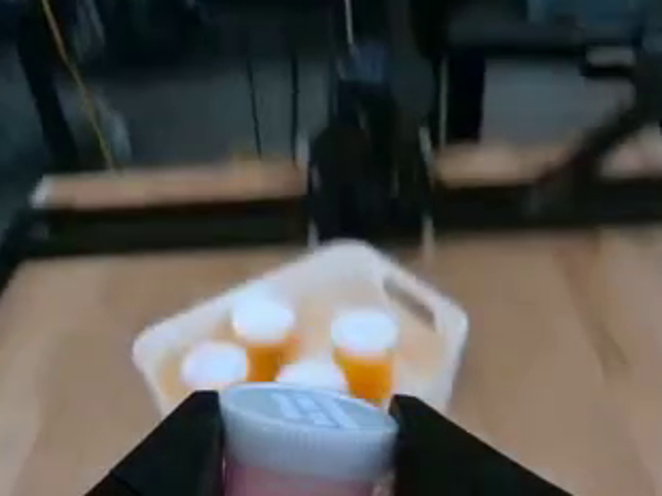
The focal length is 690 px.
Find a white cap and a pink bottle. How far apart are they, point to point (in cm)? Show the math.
White cap: pixel (215, 367), depth ≈ 45.7 cm
Pink bottle: pixel (310, 435), depth ≈ 9.4 cm
Gap in the image plane ≈ 3.8 cm
Depth gap = 45.7 - 9.4 = 36.3 cm
Total distance = sqrt(gap in the image plane^2 + depth gap^2) = sqrt(3.8^2 + 36.3^2) = 36.5 cm
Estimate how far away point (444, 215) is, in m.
0.66
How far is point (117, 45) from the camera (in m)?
2.80
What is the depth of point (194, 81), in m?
2.93
